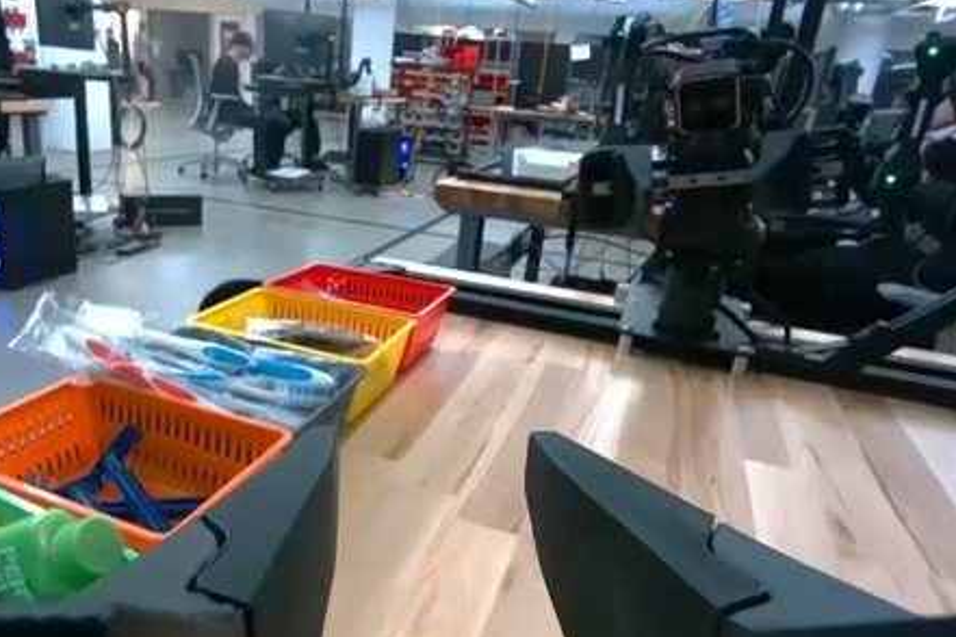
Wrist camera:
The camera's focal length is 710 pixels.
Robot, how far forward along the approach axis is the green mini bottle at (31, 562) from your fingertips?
about 0.125 meters
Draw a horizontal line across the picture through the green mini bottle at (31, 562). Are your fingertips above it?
yes
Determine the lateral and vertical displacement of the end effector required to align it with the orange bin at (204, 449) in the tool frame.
0.110 meters left, 0.137 meters down
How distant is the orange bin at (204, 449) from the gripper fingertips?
about 0.320 meters
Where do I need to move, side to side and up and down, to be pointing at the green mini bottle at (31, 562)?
0.141 meters left, 0.111 meters down
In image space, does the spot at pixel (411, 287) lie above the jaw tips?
yes
